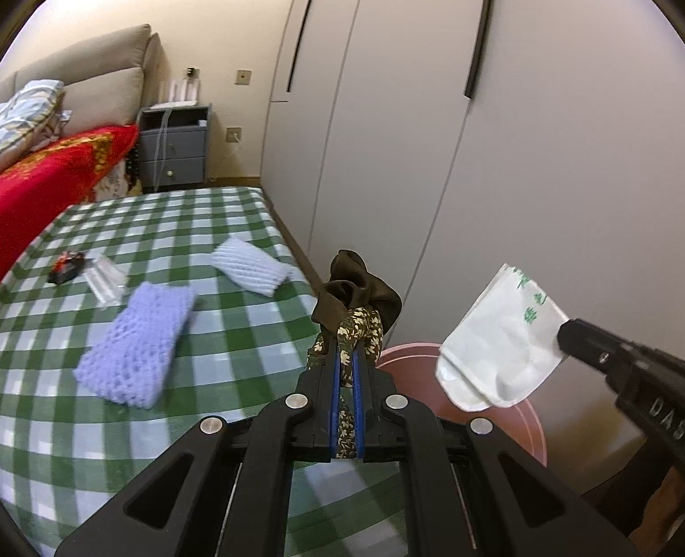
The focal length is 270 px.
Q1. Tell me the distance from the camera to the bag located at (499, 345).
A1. 6.3 inches

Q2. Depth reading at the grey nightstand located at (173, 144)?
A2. 35.8 inches

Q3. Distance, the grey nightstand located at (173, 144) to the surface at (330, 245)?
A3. 34.1 inches

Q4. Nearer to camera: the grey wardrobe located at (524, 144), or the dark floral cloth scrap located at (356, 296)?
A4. The dark floral cloth scrap

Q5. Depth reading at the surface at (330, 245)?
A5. 28.7 inches

